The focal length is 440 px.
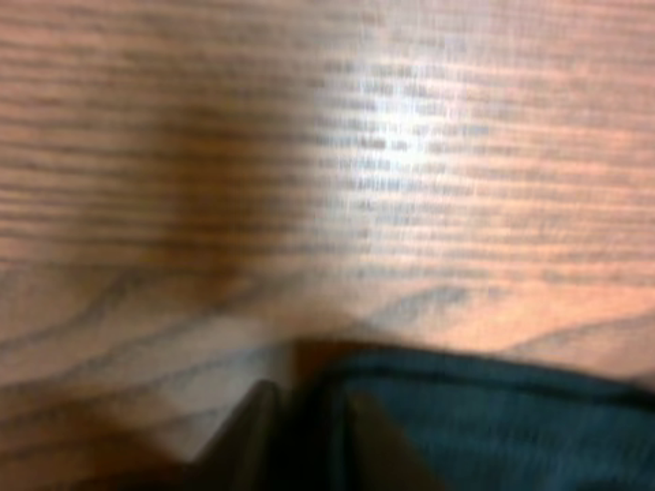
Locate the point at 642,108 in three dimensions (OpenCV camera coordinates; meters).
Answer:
(0.080, -0.035, 0.114)

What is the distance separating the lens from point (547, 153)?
0.11 m

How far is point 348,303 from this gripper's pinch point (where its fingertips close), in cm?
3.0

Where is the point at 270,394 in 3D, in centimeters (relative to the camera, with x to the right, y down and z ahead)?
(-1.1, 2.9, 8.6)

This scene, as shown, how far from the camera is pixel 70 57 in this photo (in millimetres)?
99

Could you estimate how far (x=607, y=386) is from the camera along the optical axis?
12.7 cm

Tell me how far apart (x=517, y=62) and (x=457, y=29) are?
1.7 centimetres

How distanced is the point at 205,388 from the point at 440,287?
68 millimetres

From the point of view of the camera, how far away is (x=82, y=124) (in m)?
0.10

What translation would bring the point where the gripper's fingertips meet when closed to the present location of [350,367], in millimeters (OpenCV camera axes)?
(10, -1, 24)

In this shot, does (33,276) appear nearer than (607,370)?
Yes

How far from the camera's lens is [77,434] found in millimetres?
116

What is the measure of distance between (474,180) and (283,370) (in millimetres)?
70

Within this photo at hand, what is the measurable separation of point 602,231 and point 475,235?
0.04 meters

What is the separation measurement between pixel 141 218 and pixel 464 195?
3.20 inches

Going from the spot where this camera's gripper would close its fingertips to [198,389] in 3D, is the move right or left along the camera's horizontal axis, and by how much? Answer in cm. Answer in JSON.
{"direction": "left", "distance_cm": 3.1}

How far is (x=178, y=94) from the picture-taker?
10.3cm

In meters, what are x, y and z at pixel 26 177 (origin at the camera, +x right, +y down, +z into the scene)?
(-0.072, -0.016, 0.103)

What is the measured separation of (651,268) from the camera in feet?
0.40

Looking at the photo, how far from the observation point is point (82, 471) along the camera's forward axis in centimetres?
11.9

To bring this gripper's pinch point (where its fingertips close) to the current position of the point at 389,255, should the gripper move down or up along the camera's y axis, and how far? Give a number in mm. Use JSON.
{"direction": "up", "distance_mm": 31}

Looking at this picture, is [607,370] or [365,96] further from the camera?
[607,370]

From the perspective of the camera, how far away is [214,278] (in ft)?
0.37

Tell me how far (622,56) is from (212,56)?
3.97 inches
